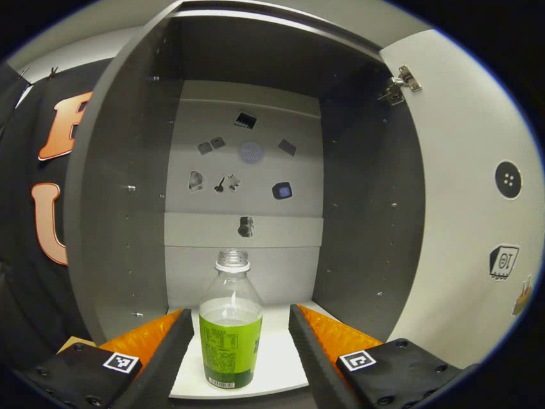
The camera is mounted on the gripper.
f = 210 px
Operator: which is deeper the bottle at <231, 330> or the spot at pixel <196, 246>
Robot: The spot at pixel <196, 246>.
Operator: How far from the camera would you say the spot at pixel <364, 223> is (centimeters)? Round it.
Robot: 35 centimeters.
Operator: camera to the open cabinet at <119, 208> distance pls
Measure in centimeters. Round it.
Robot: 15 centimeters.
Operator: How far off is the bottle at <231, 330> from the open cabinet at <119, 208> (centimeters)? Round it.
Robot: 16 centimeters.
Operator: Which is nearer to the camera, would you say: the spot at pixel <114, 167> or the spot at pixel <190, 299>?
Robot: The spot at pixel <114, 167>.
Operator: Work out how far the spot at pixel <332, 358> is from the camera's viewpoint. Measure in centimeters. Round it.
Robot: 7 centimeters.
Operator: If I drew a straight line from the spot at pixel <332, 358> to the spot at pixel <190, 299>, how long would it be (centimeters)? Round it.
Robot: 39 centimeters.
